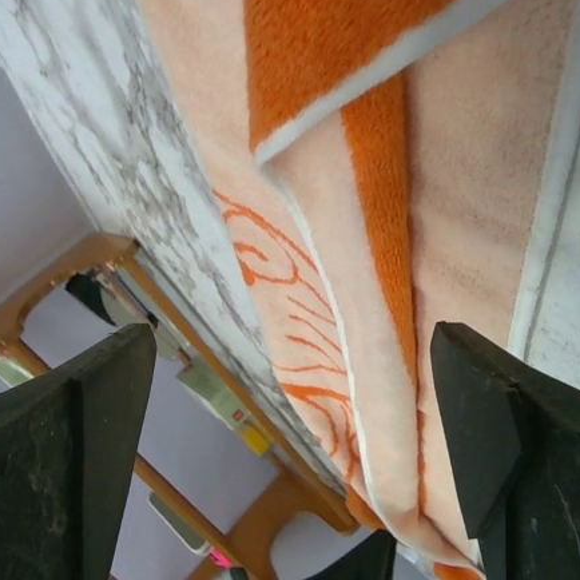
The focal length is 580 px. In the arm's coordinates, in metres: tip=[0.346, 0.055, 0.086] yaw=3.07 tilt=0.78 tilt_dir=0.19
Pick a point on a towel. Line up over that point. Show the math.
Towel: at (365, 55)
Spot straight below the gripper: (462, 171)
Error right in the image ≈ -0.012 m
Error up in the image ≈ 0.060 m
Image right, in the arm's axes = (cos(yaw), sin(yaw)) = (cos(3.07), sin(3.07)) = (-0.997, 0.072)
Image up, in the arm's axes = (-sin(yaw), cos(yaw)) = (-0.072, -0.997)
Move = error right × image right + error up × image up = -0.012 × (-0.997, 0.072) + 0.060 × (-0.072, -0.997) = (0.008, -0.061) m
New position = tip + move = (0.346, 0.055) + (0.008, -0.061) = (0.354, -0.006) m
Distance to move = √(0.008² + (-0.061)²) = 0.062 m
Already lined up (within 0.02 m)? 0.062 ≥ 0.02, so no
